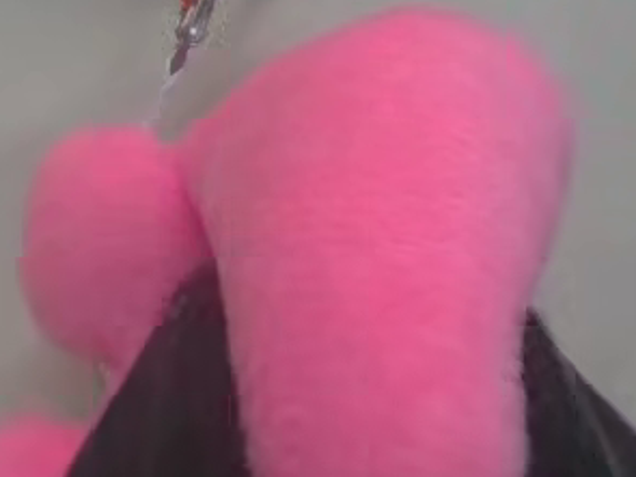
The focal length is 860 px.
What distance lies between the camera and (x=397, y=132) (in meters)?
0.069

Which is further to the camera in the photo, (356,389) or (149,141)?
(149,141)

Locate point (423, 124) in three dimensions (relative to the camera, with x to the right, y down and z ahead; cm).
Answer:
(0.8, -0.9, 7.0)

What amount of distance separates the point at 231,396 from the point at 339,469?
10mm

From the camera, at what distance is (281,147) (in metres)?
0.072

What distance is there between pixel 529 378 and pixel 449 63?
0.088 ft

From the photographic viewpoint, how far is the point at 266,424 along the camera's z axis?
0.061 metres

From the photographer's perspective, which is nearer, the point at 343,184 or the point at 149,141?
the point at 343,184

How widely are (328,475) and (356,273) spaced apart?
0.048 feet

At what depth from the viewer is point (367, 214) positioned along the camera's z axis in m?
0.065

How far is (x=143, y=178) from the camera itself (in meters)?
0.090

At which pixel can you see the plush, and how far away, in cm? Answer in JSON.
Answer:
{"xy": [371, 223], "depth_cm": 6.5}

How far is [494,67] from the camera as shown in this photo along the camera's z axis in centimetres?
7.5

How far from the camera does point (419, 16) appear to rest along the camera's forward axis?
0.264 ft

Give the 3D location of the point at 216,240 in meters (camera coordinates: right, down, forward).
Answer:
(-0.009, 0.000, 0.075)

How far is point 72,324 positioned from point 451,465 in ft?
0.156

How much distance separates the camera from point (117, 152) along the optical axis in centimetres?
9.2
